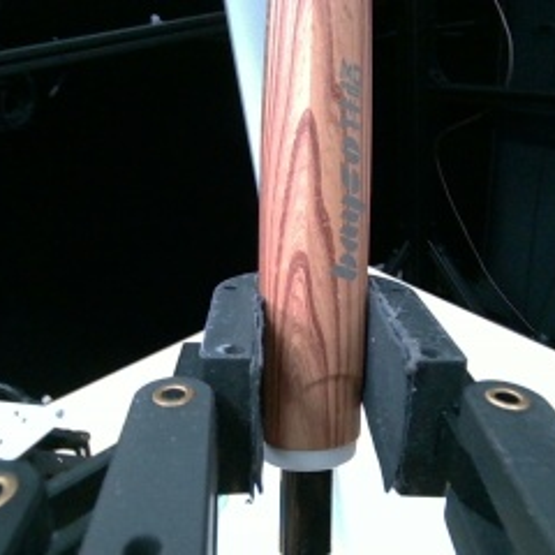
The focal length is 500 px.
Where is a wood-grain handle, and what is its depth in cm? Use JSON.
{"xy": [313, 223], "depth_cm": 9.0}
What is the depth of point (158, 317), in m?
1.322
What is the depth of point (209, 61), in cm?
117.4
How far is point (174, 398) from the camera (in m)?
0.071
